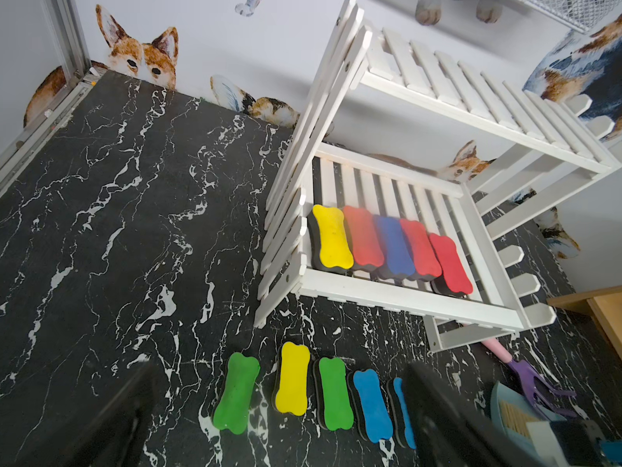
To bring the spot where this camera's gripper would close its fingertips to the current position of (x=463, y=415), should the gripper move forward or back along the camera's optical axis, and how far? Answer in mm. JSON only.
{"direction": "back", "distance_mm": 23}

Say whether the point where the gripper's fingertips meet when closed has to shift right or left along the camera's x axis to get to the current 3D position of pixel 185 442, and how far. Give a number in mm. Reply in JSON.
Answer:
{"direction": "left", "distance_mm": 121}

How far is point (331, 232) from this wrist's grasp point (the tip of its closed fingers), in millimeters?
193

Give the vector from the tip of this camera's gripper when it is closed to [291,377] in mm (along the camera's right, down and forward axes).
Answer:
(-14, 115, 225)

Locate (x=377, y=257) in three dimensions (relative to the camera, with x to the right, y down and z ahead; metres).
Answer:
(0.068, 0.023, 0.284)

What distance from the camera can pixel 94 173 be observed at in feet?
1.183

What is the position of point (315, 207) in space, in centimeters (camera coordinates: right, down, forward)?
(0.3, -2.8, 29.1)

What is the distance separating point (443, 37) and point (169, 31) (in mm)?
505

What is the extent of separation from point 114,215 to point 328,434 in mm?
392

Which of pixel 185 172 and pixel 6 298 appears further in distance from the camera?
pixel 185 172

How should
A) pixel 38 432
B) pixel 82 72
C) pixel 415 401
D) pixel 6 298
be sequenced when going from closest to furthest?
pixel 415 401 → pixel 38 432 → pixel 6 298 → pixel 82 72

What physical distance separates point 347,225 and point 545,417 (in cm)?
45.3

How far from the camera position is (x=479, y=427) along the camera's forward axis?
6.8cm

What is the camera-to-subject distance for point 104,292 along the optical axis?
0.962ft

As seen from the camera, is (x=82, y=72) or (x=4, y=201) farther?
(x=82, y=72)

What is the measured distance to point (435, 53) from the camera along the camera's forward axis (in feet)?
0.899

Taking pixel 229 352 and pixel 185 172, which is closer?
pixel 229 352

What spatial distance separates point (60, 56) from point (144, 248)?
1.394ft

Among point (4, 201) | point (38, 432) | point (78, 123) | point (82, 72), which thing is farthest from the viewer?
point (82, 72)

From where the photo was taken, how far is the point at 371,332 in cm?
41.5

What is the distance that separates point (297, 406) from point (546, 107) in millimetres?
414

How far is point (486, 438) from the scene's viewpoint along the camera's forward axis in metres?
0.066

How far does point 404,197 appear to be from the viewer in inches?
15.36

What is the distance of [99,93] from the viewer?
436mm

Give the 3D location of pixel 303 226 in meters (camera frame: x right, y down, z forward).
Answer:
(-0.008, -0.006, 0.243)

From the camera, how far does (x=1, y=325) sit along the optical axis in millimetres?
240

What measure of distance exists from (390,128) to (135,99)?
1.788ft
